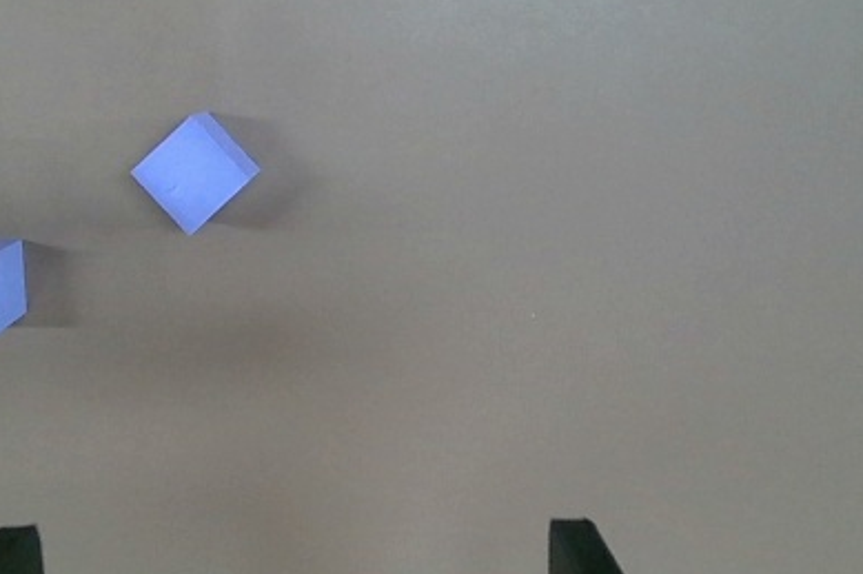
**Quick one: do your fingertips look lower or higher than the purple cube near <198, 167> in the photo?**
lower

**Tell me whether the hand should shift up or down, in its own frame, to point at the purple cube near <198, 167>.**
up

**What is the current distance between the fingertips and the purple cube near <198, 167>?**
44.9 cm

